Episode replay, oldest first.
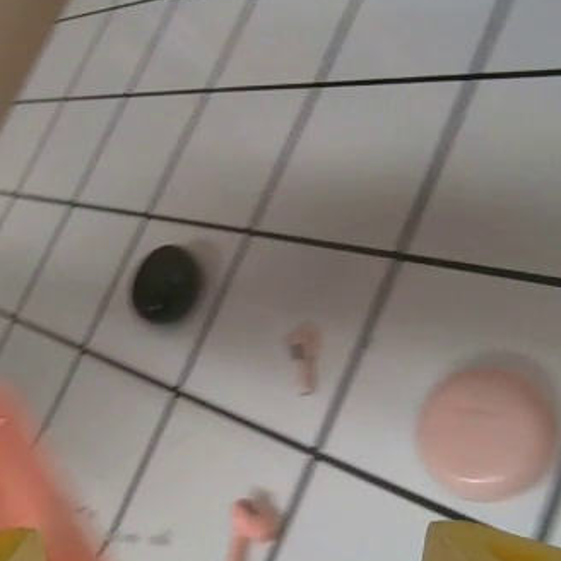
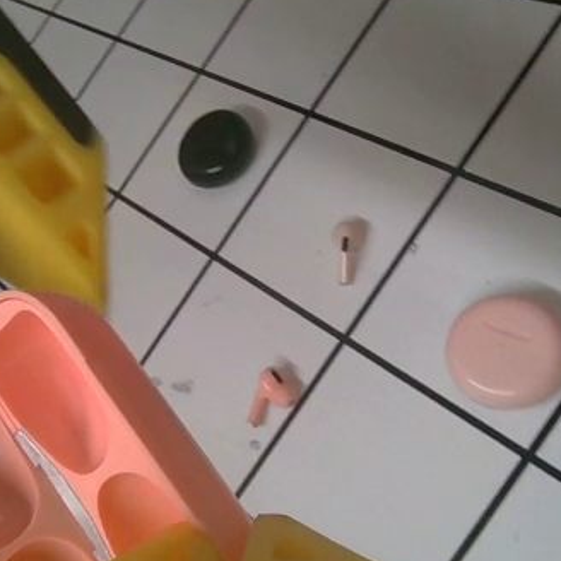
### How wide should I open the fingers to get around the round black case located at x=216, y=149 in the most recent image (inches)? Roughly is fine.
2 inches

